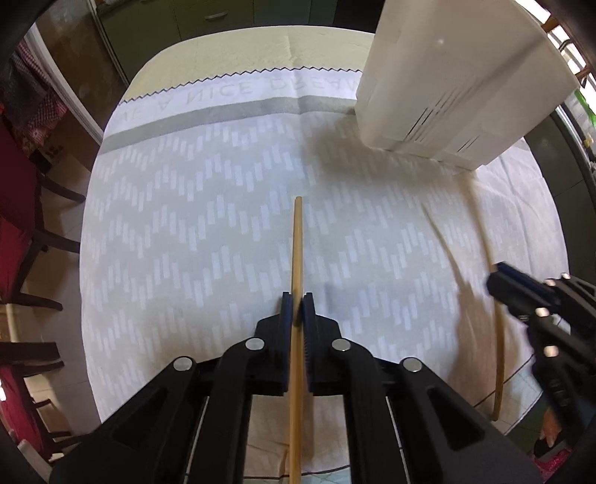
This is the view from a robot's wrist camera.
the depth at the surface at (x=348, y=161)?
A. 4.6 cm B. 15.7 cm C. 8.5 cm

B

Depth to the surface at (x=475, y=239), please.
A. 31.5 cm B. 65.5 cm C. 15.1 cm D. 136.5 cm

C

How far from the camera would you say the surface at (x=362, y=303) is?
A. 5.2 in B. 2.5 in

A

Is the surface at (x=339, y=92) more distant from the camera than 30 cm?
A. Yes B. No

B

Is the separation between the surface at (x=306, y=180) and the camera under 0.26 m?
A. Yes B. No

A

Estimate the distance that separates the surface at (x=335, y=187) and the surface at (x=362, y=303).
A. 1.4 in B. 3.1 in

B

